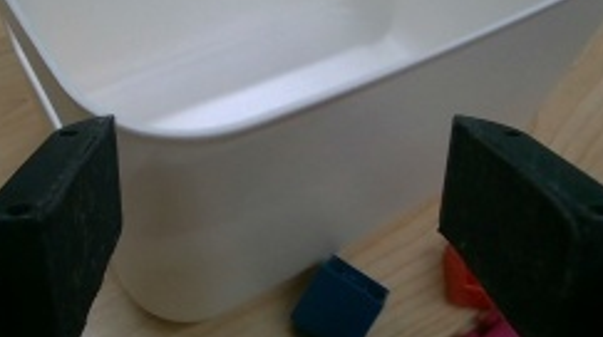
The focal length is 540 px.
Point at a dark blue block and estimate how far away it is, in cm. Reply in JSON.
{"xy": [341, 303], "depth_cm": 23.2}
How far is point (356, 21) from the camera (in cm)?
38.6
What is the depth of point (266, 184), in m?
0.163
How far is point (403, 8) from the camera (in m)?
0.368
